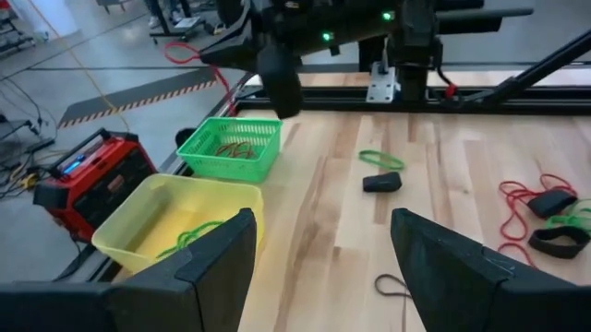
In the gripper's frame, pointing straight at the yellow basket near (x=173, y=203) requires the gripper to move down.
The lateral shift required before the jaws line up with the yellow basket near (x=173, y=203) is 203 mm to the left.
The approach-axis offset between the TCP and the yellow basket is 315 mm.
